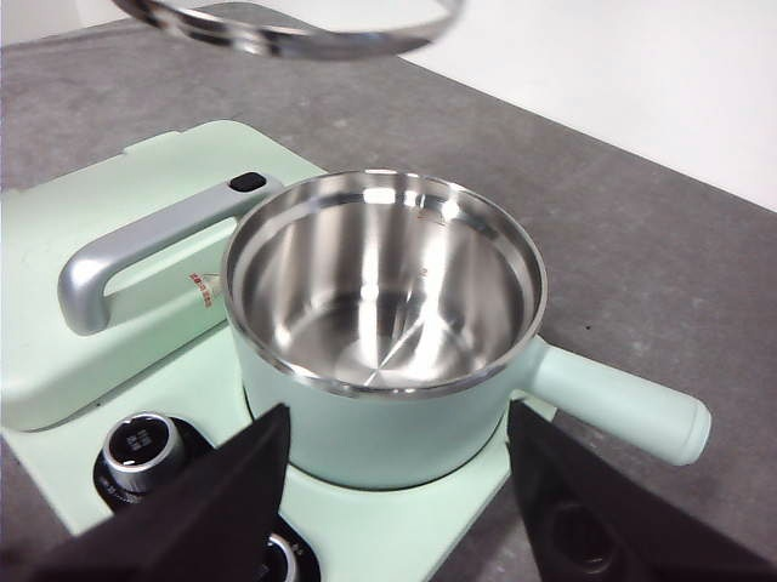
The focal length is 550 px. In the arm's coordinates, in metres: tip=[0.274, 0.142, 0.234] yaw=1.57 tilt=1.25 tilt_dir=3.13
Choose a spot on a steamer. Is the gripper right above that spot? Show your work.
Steamer: at (383, 321)
Going straight down, the gripper lands: below the picture
Error right in the picture ≈ -0.005 m
Error up in the picture ≈ 0.177 m
Picture right, in the arm's axes = (cos(yaw), sin(yaw)) = (cos(1.57), sin(1.57)) = (0.001, 1.000)
Picture up, in the arm's axes = (-sin(yaw), cos(yaw)) = (-1.000, 0.001)
Move = error right × picture right + error up × picture up = -0.005 × (0.001, 1.000) + 0.177 × (-1.000, 0.001) = (-0.177, -0.005) m
New position = tip + move = (0.274, 0.142) + (-0.177, -0.005) = (0.097, 0.137) m
Length of the move = √((-0.177)² + (-0.005)²) = 0.177 m
Lined up (within 0.02 m)? 0.177 ≥ 0.02, so no
